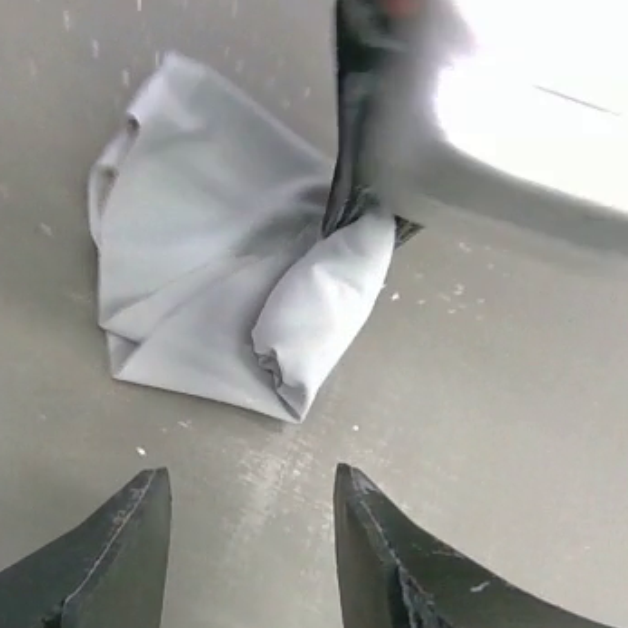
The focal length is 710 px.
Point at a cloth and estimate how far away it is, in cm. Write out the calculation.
Location: (228, 299)
Edges: (90, 178), (351, 342)
Size in the image = √((351 − 90)² + (342 − 178)²) = 308 px
Actual size ≈ 10.3 cm
Distance from the camera = focal length × actual size / size in the image = 710 × 10.3 / 308 = 23.7 cm
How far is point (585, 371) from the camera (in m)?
0.277
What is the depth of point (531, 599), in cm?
8.0
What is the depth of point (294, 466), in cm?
22.8
